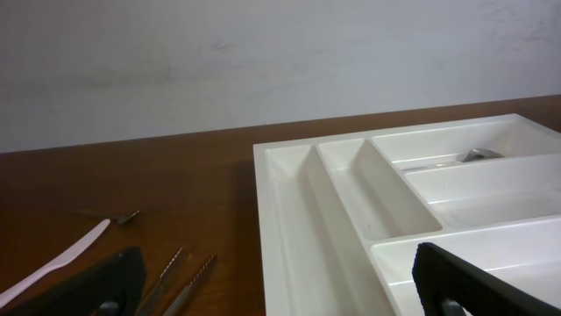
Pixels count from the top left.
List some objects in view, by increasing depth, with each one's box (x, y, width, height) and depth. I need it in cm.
- white cutlery tray: [254, 114, 307, 202]; 29.8 cm
- white plastic knife: [0, 219, 110, 89]; 34.8 cm
- metal spoon: [402, 148, 102, 24]; 44.4 cm

